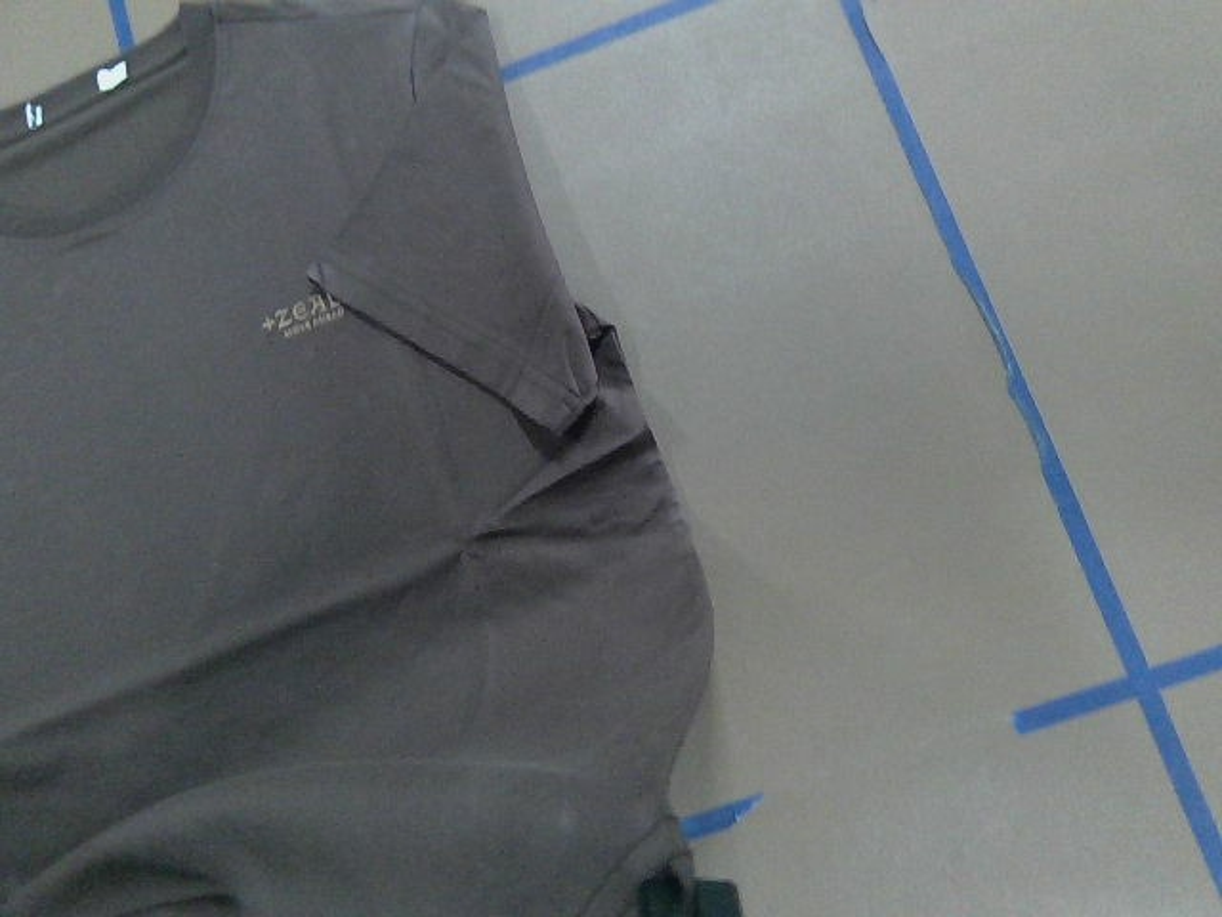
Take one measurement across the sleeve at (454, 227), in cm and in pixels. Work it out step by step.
True size ≈ 12.8 cm
Edges: (310, 273), (534, 203)
Size in the image = √((534 − 310)² + (273 − 203)²) = 235 px
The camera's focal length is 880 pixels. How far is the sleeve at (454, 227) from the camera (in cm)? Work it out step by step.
Distance from the camera = focal length × true size / size in the image = 880 × 12.8 / 235 = 47.9 cm
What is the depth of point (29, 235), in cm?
50.9
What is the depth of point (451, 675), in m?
0.431
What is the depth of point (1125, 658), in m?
0.394
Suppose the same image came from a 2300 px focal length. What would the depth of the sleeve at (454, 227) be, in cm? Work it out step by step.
Distance from the camera = focal length × true size / size in the image = 2300 × 12.8 / 235 = 125.3 cm
